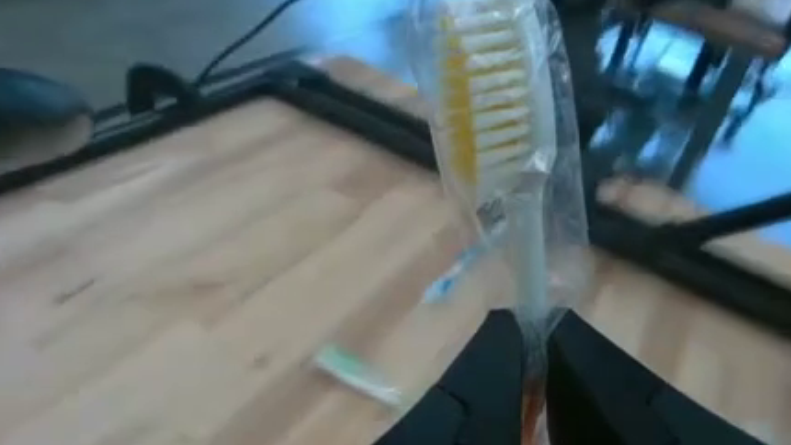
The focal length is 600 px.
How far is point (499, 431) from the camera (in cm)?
6.3
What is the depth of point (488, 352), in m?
0.09
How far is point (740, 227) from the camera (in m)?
0.56
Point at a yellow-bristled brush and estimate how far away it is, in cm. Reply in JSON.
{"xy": [495, 114], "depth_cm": 10.8}
